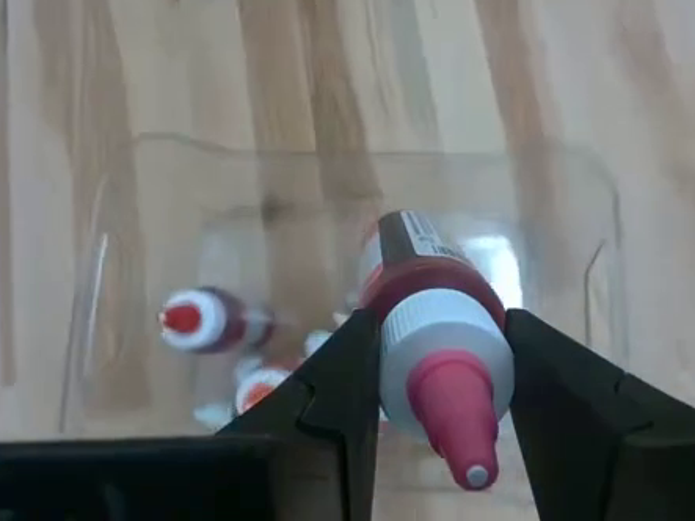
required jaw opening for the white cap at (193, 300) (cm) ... 3
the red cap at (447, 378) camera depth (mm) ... 86
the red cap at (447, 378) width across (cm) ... 1
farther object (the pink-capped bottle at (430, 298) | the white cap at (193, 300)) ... white cap
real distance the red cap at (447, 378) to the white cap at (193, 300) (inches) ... 7
